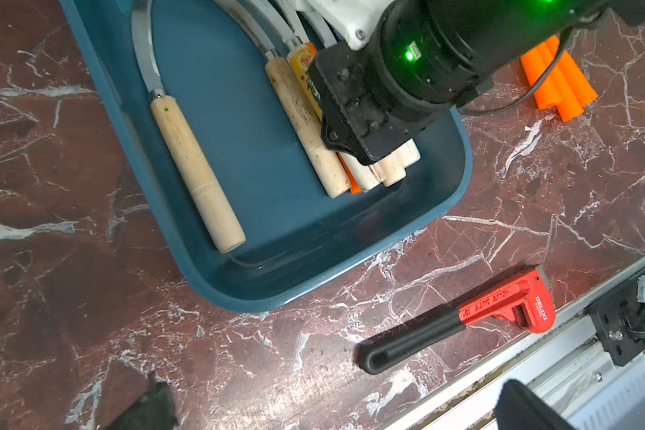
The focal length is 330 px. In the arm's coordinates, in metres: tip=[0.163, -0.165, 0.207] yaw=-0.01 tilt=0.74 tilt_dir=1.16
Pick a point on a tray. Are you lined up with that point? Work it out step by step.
Tray: at (290, 291)
Spot straight below the gripper: (257, 320)
Error right in the picture ≈ 0.013 m
Error up in the picture ≈ 0.024 m
Picture right, in the arm's axes = (cos(yaw), sin(yaw)) = (cos(-0.01), sin(-0.01)) = (1.000, -0.010)
Picture up, in the arm's axes = (-sin(yaw), cos(yaw)) = (0.010, 1.000)
Move = error right × picture right + error up × picture up = 0.013 × (1.000, -0.010) + 0.024 × (0.010, 1.000) = (0.013, 0.024) m
Goal = tip + move = (0.163, -0.165) + (0.013, 0.024) = (0.176, -0.141) m
Length of the move = √(0.013² + 0.024²) = 0.027 m
Lined up (within 0.02 m)? 0.027 ≥ 0.02, so no
